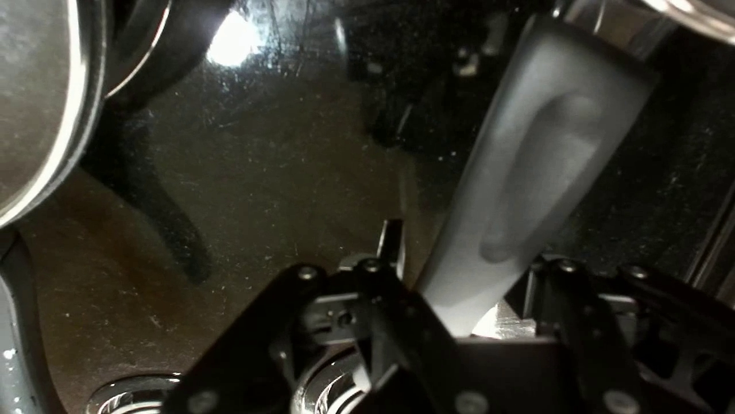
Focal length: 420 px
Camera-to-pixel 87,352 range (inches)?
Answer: 13.5
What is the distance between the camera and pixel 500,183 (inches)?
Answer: 5.2
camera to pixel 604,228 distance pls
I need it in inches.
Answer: 9.9
